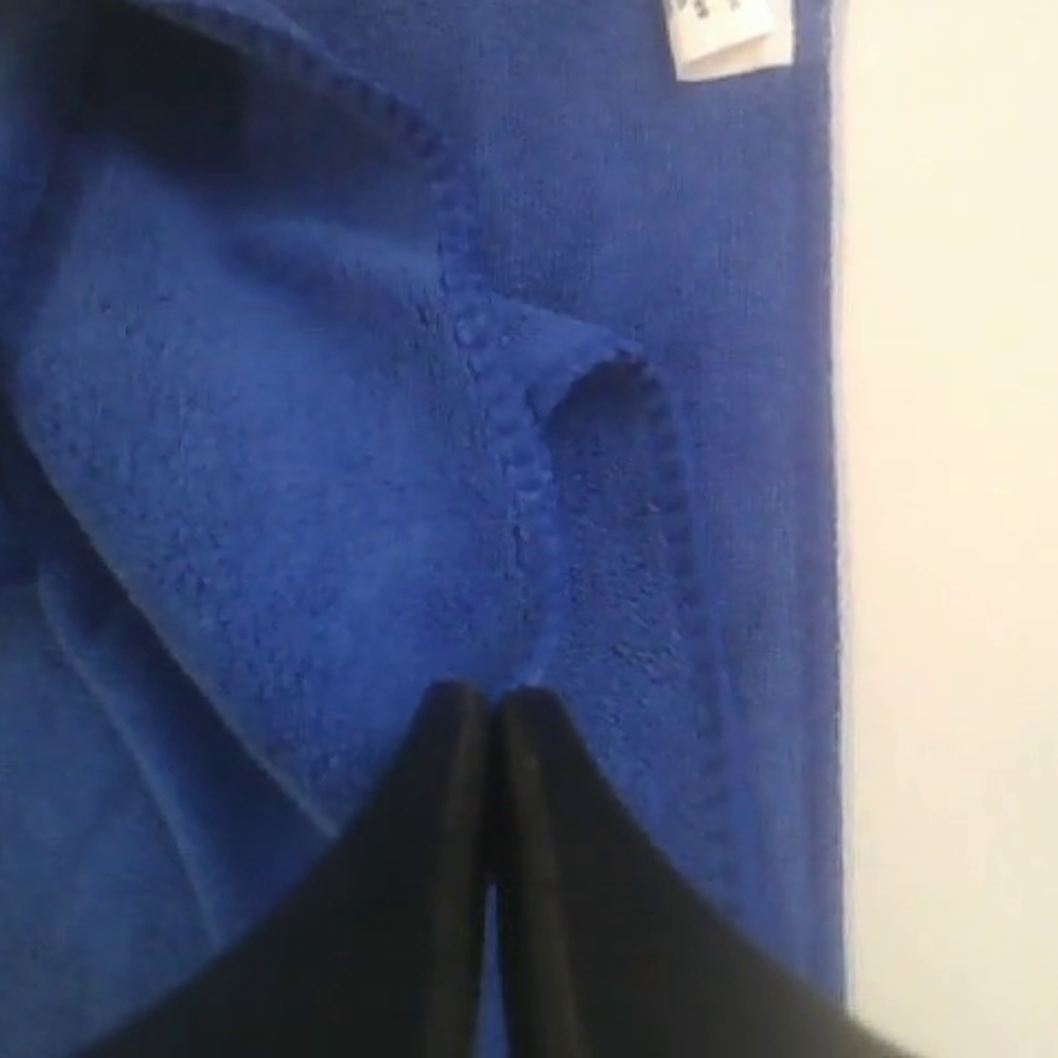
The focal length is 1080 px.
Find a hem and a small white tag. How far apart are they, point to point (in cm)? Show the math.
Hem: at (501, 441), depth ≈ 16.5 cm
Small white tag: at (732, 34), depth ≈ 16.3 cm
Offset across the image ≈ 7.0 cm
Depth offset = 16.5 − 16.3 = 0.2 cm
Distance = √(offset across the image² + depth offset²) = √(7.0² + 0.2²) = 7.0 cm
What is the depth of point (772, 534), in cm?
16.2
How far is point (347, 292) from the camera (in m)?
0.175
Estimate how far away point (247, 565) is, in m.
0.167
